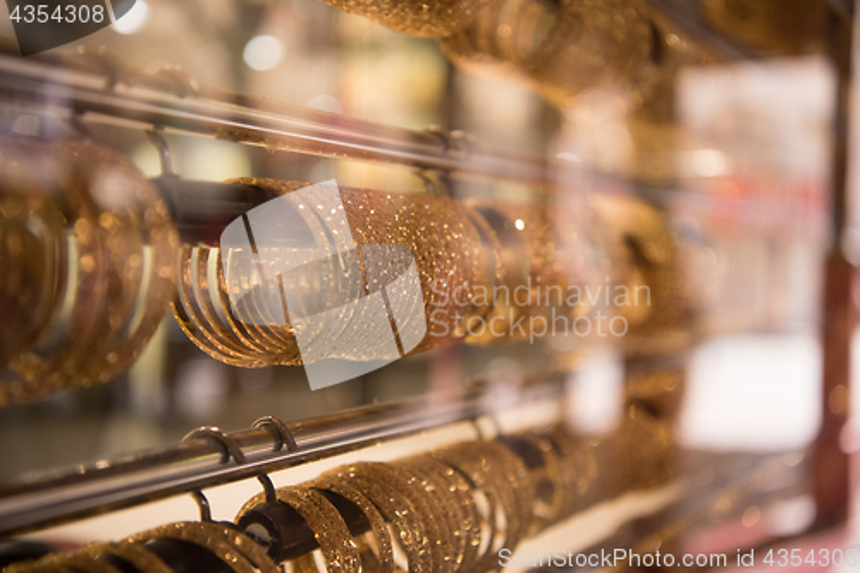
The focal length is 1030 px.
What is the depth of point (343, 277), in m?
0.366
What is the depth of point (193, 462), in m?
0.357
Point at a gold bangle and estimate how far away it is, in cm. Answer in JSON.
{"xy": [491, 492], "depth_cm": 44.5}
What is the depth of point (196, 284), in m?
0.354
